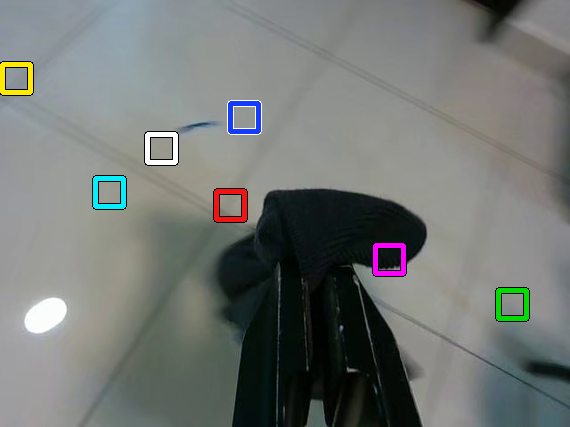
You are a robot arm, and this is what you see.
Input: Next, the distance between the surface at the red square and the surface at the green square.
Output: Around 67.8 cm
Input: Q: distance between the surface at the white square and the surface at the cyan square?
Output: Around 15.4 cm
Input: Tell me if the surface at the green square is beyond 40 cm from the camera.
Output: Yes
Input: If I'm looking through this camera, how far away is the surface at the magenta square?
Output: Around 9.4 cm
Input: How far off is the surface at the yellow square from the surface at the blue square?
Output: Around 54.7 cm
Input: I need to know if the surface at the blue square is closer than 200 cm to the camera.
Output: Yes
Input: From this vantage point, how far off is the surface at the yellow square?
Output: Around 86.9 cm
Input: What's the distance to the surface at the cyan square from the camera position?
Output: Around 80.8 cm
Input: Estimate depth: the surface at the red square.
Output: Around 82.8 cm
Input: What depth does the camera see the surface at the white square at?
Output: Around 85.4 cm
